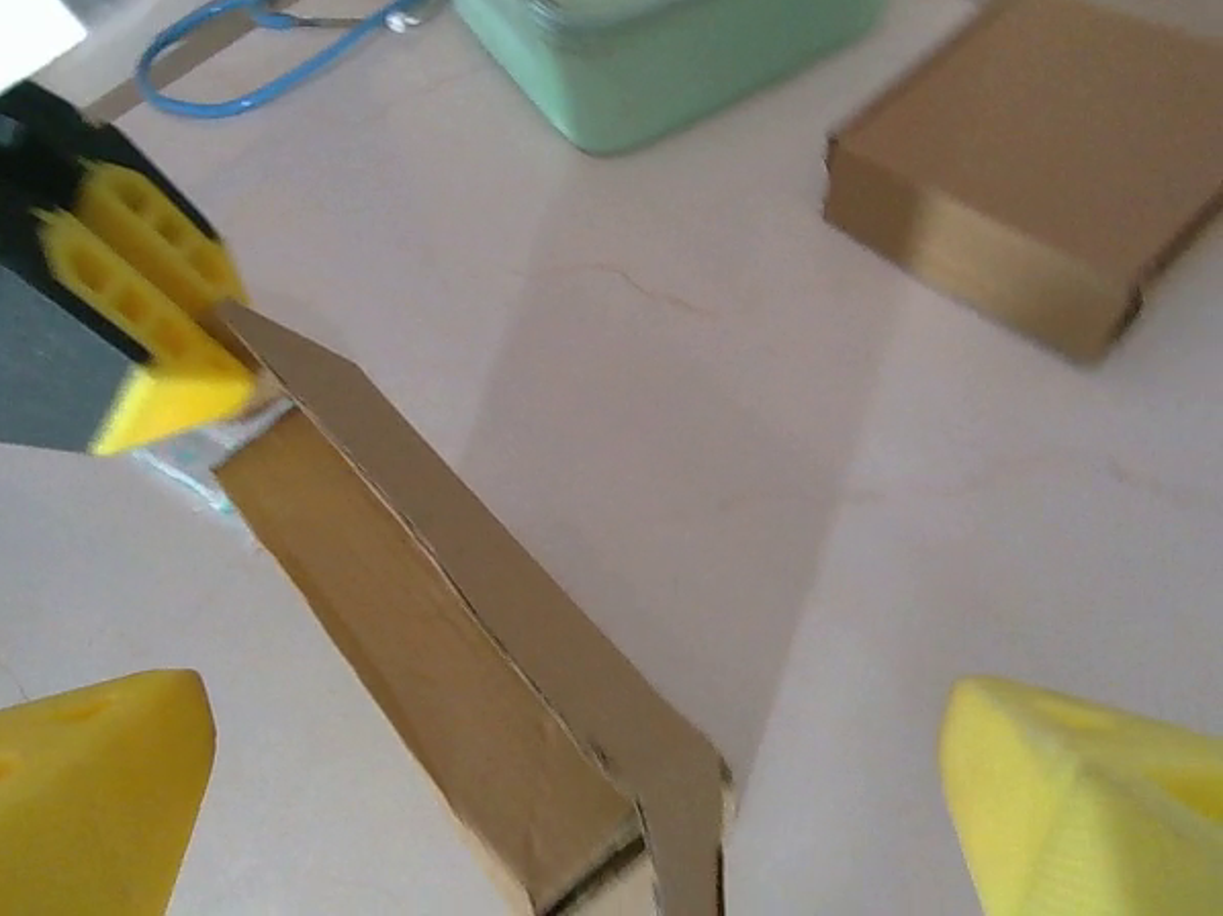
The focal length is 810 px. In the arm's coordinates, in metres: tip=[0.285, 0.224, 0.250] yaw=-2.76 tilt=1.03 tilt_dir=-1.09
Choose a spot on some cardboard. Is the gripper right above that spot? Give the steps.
Cardboard: at (426, 630)
Where the gripper would land: (637, 797)
Gap right in the picture ~ -0.049 m
Gap up in the picture ~ 0.038 m
Picture right, in the arm's axes = (cos(yaw), sin(yaw)) = (cos(-2.76), sin(-2.76)) = (-0.928, -0.372)
Picture up, in the arm's axes = (-sin(yaw), cos(yaw)) = (0.372, -0.928)
Move = gap right * picture right + gap up * picture up = -0.049 * (-0.928, -0.372) + 0.038 * (0.372, -0.928) = (0.060, -0.017) m
Target = tip + move = (0.285, 0.224) + (0.060, -0.017) = (0.345, 0.207) m
Length of the move = sqrt(0.060**2 + (-0.017)**2) = 0.062 m
Lined up (within 0.02 m)? 0.062 >= 0.02, so no
